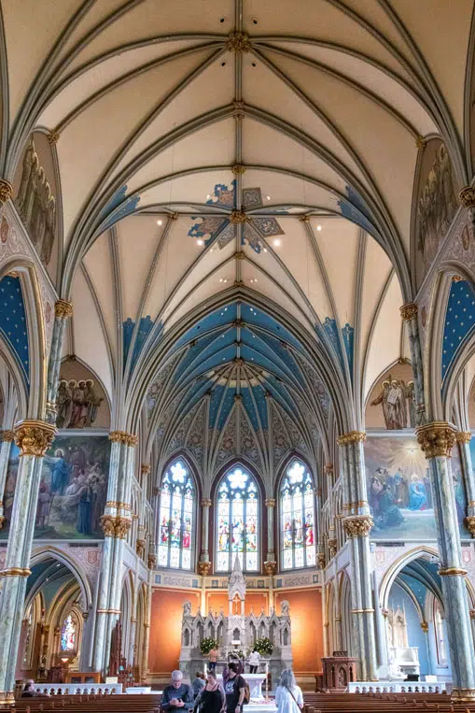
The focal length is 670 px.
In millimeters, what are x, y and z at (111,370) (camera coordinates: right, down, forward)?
(-4871, 562, 26094)

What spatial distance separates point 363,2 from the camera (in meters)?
15.0

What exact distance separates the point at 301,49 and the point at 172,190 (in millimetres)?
6646

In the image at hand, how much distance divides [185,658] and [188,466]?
12.0 metres

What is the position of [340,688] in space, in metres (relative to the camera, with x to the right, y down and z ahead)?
(3.30, 10.67, 20.84)

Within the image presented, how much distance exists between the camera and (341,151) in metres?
19.1

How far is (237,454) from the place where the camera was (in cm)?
4100

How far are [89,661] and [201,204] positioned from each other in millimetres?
16110

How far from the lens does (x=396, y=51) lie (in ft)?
49.5

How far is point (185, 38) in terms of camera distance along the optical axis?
1699 cm

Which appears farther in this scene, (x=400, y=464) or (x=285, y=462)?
(x=285, y=462)

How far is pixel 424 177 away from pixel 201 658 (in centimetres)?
2462

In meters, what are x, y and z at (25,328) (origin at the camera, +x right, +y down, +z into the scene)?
(-5.16, -0.67, 16.58)

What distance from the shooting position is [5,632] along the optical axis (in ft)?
46.2

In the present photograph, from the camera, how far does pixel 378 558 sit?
24137 millimetres

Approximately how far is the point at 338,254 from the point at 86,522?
13.6 meters

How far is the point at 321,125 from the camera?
19.0 metres

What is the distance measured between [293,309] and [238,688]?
17.6m

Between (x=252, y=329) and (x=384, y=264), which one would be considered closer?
(x=384, y=264)

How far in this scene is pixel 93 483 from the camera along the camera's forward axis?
25.6 metres

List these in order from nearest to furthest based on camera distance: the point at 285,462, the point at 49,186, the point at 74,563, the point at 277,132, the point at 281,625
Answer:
1. the point at 49,186
2. the point at 277,132
3. the point at 74,563
4. the point at 281,625
5. the point at 285,462

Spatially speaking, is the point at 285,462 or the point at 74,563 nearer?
the point at 74,563

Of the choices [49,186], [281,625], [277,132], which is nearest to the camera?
[49,186]
